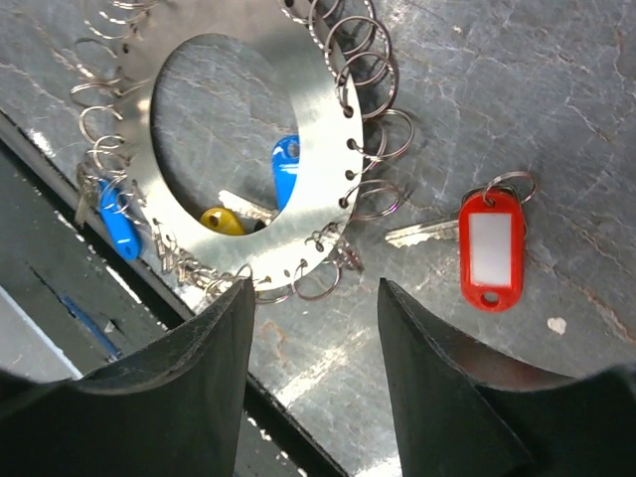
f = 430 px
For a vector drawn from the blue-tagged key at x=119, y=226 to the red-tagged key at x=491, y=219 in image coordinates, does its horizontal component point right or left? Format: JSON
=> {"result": "right"}
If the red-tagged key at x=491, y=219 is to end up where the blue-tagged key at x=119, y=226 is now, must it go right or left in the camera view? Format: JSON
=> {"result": "left"}
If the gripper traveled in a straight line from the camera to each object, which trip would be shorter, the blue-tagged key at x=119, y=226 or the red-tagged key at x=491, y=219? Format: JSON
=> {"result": "the red-tagged key"}
